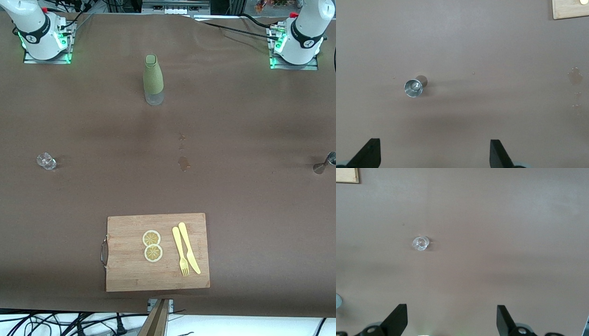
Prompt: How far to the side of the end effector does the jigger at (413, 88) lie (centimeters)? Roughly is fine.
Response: 8 cm left

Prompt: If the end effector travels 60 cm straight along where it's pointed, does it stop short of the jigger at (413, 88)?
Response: No

